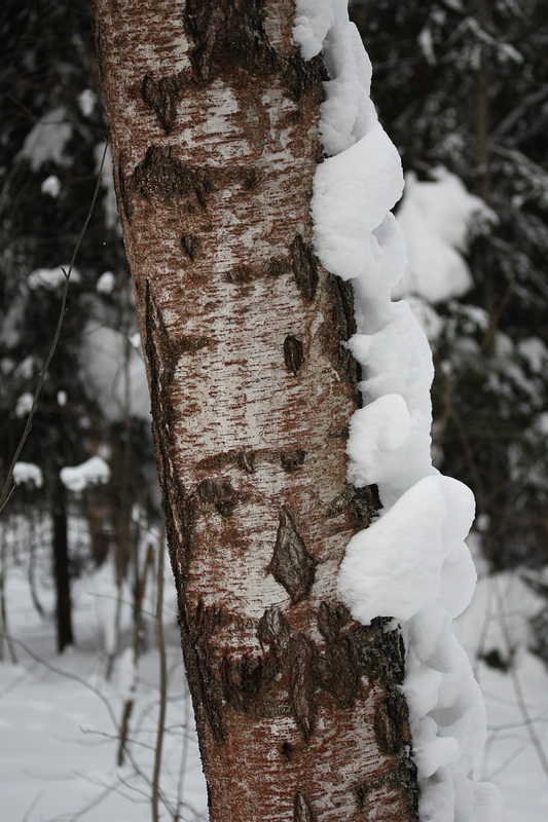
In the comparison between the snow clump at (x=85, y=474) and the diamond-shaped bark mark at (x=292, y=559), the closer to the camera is the diamond-shaped bark mark.
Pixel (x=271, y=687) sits 1.22 m from the camera.
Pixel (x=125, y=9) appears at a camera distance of 1.25 m.
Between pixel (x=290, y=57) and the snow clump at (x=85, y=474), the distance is 2.85 m.
